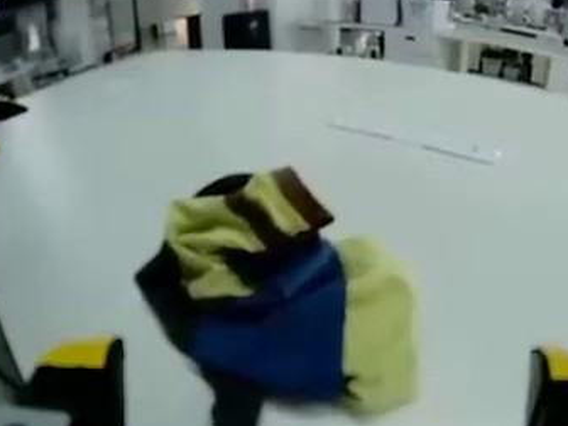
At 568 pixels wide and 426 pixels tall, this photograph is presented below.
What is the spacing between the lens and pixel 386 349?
0.231m

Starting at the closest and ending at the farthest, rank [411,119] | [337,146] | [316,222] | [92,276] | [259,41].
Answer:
1. [316,222]
2. [92,276]
3. [337,146]
4. [411,119]
5. [259,41]

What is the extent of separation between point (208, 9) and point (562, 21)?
5205 millimetres

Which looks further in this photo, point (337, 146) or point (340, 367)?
point (337, 146)

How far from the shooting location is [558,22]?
3715mm

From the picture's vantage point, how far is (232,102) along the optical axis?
0.771m

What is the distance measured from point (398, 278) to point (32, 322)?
0.337 meters

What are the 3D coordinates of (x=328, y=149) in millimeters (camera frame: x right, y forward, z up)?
(67, 527, 95)

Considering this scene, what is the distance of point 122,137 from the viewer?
2.113 ft

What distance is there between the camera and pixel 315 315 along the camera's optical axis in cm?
23.5

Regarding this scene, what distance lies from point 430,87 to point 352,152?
0.466 meters

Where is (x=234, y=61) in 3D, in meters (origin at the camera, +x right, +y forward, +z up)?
(-0.196, 1.234, 0.559)

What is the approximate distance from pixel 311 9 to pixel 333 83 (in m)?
2.455

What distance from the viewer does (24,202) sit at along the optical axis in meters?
0.460

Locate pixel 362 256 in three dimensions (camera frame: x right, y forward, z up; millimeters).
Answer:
(67, 298, -38)

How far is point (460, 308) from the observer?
25.8 cm

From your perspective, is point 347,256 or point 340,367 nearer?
point 340,367

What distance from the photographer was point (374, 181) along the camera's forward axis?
0.436 meters

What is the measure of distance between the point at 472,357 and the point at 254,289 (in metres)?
0.171

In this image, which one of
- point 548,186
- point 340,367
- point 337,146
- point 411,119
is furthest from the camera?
point 411,119

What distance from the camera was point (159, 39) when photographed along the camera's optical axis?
5709mm

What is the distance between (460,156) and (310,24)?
100.16 inches

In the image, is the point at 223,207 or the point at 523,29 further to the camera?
the point at 523,29
